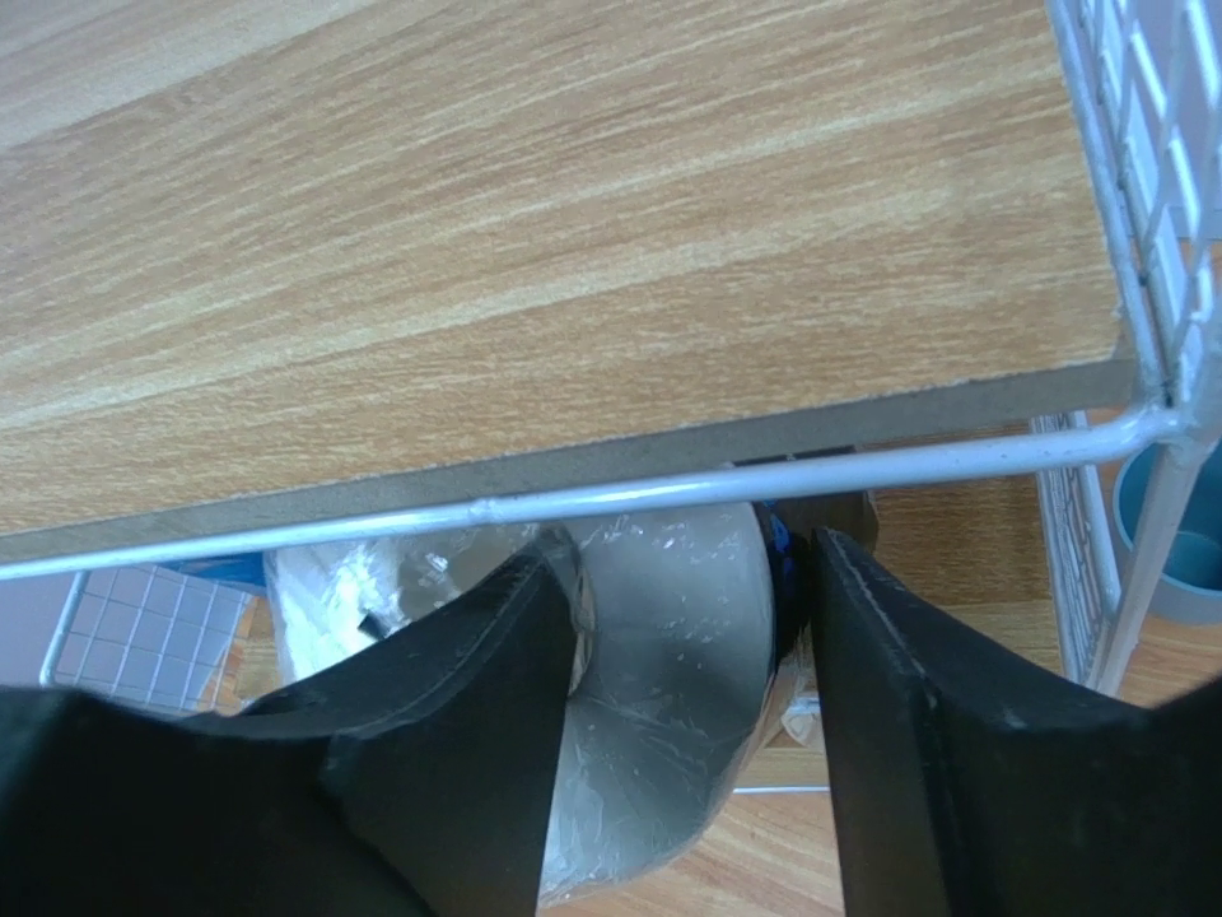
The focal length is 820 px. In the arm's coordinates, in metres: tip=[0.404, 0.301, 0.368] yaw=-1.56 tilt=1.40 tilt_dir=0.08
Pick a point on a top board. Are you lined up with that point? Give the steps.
Top board: at (462, 248)
Spot straight below the gripper: (688, 550)
Error right in the image: about -0.004 m
Error up in the image: about 0.015 m
Image right, in the arm's axes = (cos(yaw), sin(yaw)) = (cos(-1.56), sin(-1.56)) = (0.011, -1.000)
Image up, in the arm's axes = (-sin(yaw), cos(yaw)) = (1.000, 0.011)
Move = error right * image right + error up * image up = -0.004 * (0.011, -1.000) + 0.015 * (1.000, 0.011) = (0.015, 0.004) m
Goal = tip + move = (0.404, 0.301) + (0.015, 0.004) = (0.419, 0.305) m
Length of the move = sqrt(0.015^2 + 0.004^2) = 0.016 m
Lined up (within 0.02 m)? 0.016 < 0.02, so yes
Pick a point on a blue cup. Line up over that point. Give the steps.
Blue cup: at (1221, 544)
Spot straight below the gripper: (688, 550)
Error right in the image: about 0.158 m
Error up in the image: about 0.103 m
Image right, in the arm's axes = (cos(yaw), sin(yaw)) = (cos(-1.56), sin(-1.56)) = (0.011, -1.000)
Image up, in the arm's axes = (-sin(yaw), cos(yaw)) = (1.000, 0.011)
Move = error right * image right + error up * image up = 0.158 * (0.011, -1.000) + 0.103 * (1.000, 0.011) = (0.105, -0.157) m
Goal = tip + move = (0.404, 0.301) + (0.105, -0.157) = (0.509, 0.144) m
Length of the move = sqrt(0.105^2 + (-0.157)^2) = 0.189 m
Already lined up (within 0.02 m)? 0.189 >= 0.02, so no
